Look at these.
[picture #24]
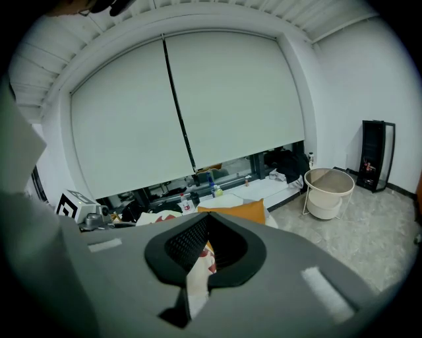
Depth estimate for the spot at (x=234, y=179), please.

About 1.369 m.

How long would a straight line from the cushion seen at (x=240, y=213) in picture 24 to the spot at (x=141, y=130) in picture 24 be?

About 1.172 m.

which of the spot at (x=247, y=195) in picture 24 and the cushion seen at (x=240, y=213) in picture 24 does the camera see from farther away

The spot at (x=247, y=195) in picture 24.

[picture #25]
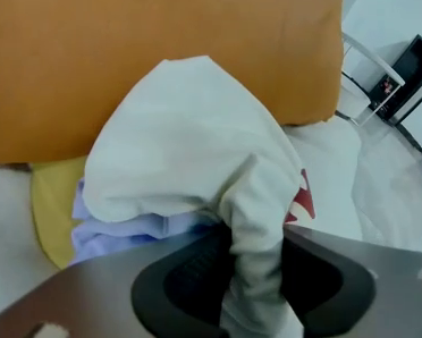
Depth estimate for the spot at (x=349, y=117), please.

About 0.838 m.

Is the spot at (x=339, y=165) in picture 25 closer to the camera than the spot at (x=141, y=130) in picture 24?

Yes.

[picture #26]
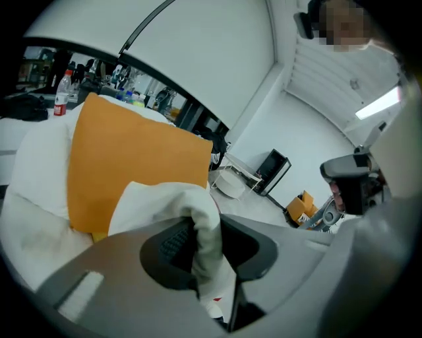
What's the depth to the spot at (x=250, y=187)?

About 2.254 m.

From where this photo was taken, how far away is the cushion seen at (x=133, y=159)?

About 0.210 m.

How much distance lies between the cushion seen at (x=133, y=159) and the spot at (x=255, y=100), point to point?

About 1.957 m.

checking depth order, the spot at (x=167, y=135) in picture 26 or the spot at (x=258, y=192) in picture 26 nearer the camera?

The spot at (x=167, y=135) in picture 26.

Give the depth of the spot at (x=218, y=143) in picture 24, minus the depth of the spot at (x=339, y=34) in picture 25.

0.841 m.

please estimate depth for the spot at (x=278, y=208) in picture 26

About 2.200 m.

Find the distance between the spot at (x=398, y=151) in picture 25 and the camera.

About 0.993 m.

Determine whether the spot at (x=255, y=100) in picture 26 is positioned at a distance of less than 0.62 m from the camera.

No.

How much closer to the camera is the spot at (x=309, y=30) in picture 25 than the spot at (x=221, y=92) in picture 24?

0.748 m.

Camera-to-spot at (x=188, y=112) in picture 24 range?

About 0.903 m.

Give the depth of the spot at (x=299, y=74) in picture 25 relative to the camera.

About 0.174 m.

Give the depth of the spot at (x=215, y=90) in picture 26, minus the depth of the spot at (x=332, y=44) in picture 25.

0.690 m.

